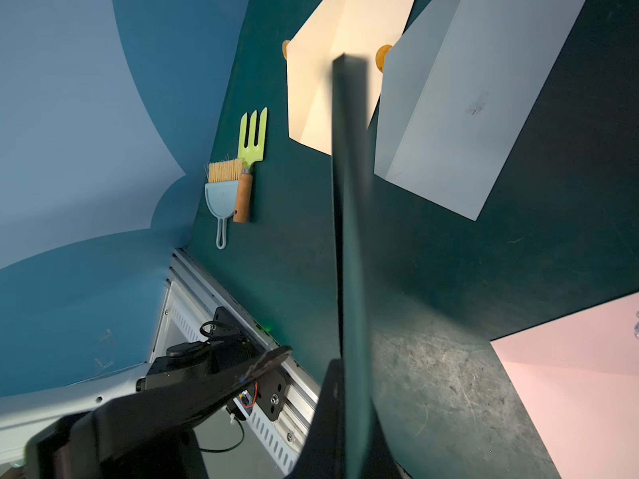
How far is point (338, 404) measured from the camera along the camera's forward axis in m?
0.08

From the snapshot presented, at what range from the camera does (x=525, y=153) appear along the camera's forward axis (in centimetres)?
23.5

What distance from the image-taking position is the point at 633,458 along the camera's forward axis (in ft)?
0.63

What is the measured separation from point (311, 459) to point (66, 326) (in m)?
0.72

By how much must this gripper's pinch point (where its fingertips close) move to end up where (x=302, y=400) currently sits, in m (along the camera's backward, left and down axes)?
(-0.297, 0.029, 0.165)

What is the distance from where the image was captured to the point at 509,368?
24.1 centimetres

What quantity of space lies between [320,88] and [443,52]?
6.88 inches

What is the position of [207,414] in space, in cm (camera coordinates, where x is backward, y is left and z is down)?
(-15.7, 6.1, 8.9)

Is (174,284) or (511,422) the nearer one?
(511,422)

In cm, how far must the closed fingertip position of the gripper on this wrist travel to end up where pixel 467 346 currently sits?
22.4

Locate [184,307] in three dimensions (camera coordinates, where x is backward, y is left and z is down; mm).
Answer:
(-614, 291, 135)

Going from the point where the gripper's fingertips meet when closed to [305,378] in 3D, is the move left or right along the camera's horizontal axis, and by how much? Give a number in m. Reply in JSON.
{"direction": "left", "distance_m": 0.024}

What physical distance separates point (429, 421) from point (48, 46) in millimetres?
683

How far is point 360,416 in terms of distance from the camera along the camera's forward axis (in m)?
0.07

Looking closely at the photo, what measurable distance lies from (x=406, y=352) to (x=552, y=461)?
5.37 inches

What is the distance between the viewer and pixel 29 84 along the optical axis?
1.336ft

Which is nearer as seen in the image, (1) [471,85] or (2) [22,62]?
(1) [471,85]

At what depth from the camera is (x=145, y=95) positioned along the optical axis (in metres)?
0.49

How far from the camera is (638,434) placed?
7.53 inches

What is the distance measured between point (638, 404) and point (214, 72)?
71.4 cm

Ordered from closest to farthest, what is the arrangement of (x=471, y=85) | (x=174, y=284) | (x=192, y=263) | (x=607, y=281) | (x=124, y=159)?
(x=607, y=281)
(x=471, y=85)
(x=124, y=159)
(x=192, y=263)
(x=174, y=284)

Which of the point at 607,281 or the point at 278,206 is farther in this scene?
the point at 278,206

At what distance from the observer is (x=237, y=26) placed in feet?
1.74

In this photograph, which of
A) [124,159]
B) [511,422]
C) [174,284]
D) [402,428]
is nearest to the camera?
[511,422]

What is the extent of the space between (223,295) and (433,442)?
40.1 centimetres

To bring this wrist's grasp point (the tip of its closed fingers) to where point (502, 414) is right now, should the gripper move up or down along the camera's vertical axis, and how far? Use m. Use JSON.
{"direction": "down", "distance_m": 0.104}

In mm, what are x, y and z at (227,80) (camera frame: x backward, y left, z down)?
(-554, 188, -309)
